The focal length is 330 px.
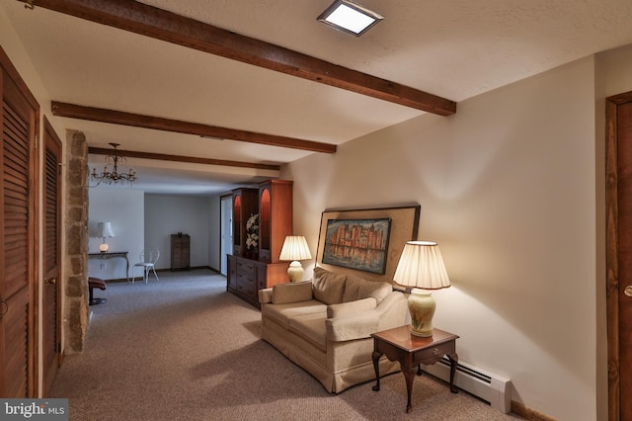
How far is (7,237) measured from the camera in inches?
62.7

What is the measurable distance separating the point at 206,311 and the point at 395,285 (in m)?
3.23

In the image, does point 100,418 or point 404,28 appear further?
point 100,418

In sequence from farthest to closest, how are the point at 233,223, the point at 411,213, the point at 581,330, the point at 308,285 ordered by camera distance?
the point at 233,223
the point at 308,285
the point at 411,213
the point at 581,330

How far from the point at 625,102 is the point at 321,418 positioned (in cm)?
288

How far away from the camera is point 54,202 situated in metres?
2.98

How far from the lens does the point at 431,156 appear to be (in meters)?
3.16

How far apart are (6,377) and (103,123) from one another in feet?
8.48

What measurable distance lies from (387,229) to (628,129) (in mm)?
2017

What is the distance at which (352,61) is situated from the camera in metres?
2.19

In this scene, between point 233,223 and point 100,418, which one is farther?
point 233,223

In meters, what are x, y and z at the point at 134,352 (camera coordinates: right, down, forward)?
(-1.97, 1.54, 3.61)

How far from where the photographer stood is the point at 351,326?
275 cm

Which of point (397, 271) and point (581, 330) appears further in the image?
point (397, 271)

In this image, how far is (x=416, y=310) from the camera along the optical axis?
2.65 meters

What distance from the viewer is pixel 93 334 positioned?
418 cm

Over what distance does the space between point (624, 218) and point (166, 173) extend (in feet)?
18.9

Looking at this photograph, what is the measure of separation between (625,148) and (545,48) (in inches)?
31.2

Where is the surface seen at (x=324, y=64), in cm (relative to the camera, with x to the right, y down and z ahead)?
(5, -95, 217)

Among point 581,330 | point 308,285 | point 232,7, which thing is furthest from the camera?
point 308,285

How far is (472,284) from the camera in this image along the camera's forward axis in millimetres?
2756

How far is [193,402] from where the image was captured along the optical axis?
259 centimetres

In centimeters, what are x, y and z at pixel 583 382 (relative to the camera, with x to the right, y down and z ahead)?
(168, 109, 209)
